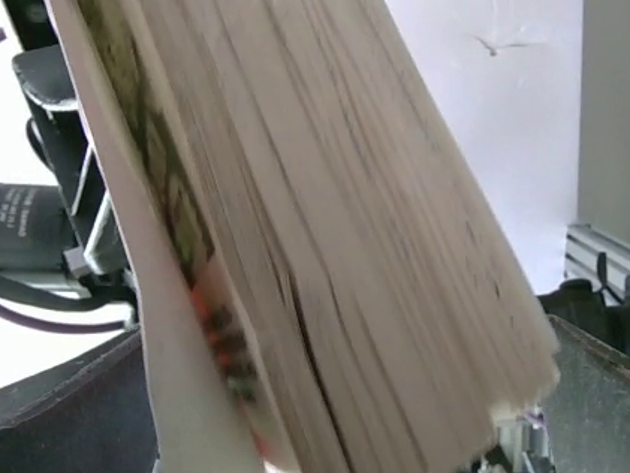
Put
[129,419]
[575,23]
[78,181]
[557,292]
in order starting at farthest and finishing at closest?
[575,23]
[557,292]
[78,181]
[129,419]

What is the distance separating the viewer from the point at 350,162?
101 millimetres

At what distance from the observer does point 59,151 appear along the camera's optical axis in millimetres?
244

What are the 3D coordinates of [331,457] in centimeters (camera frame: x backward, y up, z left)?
(-9.1, -3.4, -0.3)

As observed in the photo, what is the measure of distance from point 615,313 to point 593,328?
0.036m

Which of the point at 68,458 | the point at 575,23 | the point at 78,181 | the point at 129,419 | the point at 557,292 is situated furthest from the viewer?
the point at 575,23

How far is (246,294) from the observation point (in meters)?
0.095

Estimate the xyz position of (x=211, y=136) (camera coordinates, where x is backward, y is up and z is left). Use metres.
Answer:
(-0.099, 0.016, 0.017)

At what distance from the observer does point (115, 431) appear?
0.113 m

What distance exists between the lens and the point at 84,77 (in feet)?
0.340

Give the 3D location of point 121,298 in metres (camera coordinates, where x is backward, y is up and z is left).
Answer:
(-0.356, -0.037, 0.113)

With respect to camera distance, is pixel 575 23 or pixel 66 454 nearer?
pixel 66 454

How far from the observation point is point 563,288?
0.553 metres

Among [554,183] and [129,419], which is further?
[554,183]

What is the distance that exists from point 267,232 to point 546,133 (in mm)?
803

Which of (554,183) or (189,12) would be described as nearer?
(189,12)

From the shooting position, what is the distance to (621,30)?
25.16 inches

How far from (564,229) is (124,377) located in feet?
2.726

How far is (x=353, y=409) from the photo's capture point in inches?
3.68

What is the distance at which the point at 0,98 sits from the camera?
83.2 centimetres

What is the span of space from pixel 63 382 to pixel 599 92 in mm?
762
